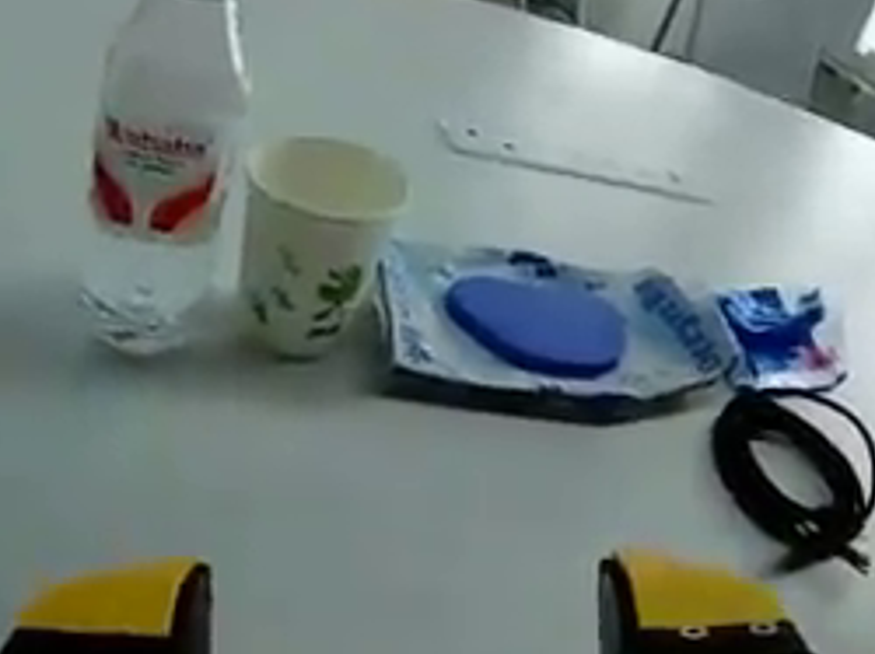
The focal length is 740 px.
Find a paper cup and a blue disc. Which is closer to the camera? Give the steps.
Paper cup: pixel (327, 257), depth ≈ 28.9 cm
Blue disc: pixel (544, 327), depth ≈ 38.7 cm
Comparison: 28.9 < 38.7
Closer: paper cup
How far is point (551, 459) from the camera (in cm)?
32.1
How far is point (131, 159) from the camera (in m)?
0.243
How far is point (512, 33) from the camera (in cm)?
101.0
